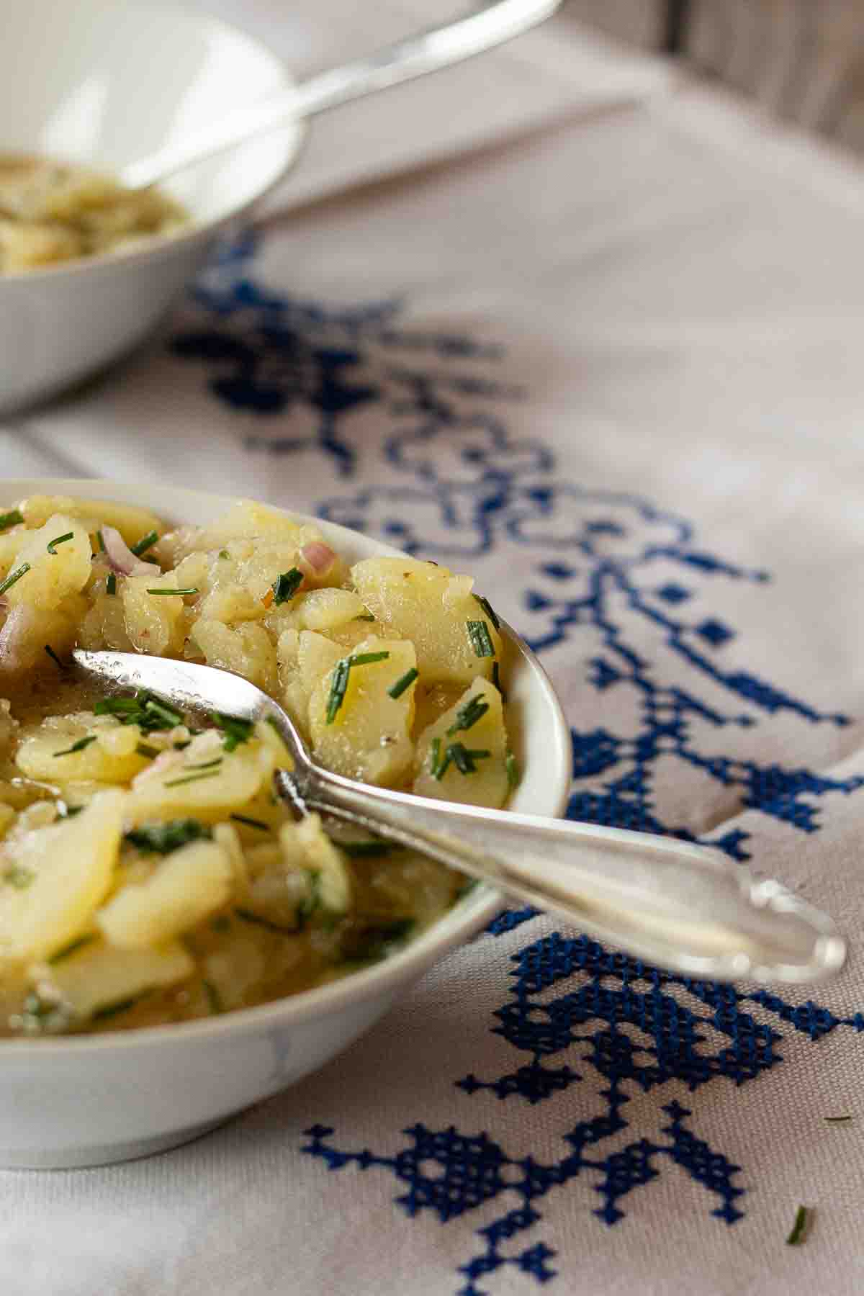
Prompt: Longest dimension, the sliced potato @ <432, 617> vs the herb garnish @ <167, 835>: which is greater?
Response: The sliced potato

